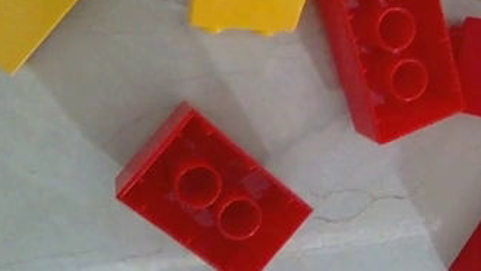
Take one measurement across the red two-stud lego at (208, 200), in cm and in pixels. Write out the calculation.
Physical size ≈ 3.0 cm
Edge pixels: (175, 239), (246, 156)
Size in the image = sqrt((246 - 175)^2 + (239 - 156)^2) = 109 px
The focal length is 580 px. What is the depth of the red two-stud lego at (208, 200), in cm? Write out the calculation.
Distance from the camera = focal length * physical size / size in the image = 580 * 3.0 / 109 = 16.0 cm
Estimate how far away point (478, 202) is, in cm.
22.0
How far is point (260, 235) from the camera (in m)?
0.171
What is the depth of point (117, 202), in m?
0.176
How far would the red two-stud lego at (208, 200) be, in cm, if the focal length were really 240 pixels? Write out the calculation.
Distance from the camera = focal length * physical size / size in the image = 240 * 3.0 / 109 = 6.6 cm
